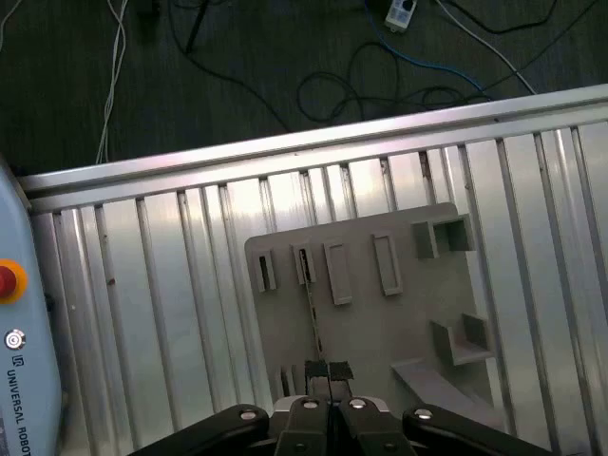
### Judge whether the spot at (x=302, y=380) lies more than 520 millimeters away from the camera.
no

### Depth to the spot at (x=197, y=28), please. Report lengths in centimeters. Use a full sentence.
The estimated depth of the spot at (x=197, y=28) from the camera is 115.4 centimeters.

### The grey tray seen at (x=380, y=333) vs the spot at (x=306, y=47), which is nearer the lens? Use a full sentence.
Looking at the grey tray seen at (x=380, y=333) and the spot at (x=306, y=47), what sits nearer the lens is the grey tray seen at (x=380, y=333).

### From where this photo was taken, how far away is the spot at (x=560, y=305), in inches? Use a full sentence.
The z-distance from the camera to the spot at (x=560, y=305) is 14.6 inches.

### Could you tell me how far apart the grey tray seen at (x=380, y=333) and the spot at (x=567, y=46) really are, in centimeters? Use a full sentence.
As the crow flies, the grey tray seen at (x=380, y=333) to the spot at (x=567, y=46) is 142.6 centimeters.

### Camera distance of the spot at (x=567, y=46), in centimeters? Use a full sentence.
The camera sees the spot at (x=567, y=46) at a depth of 126.1 centimeters.

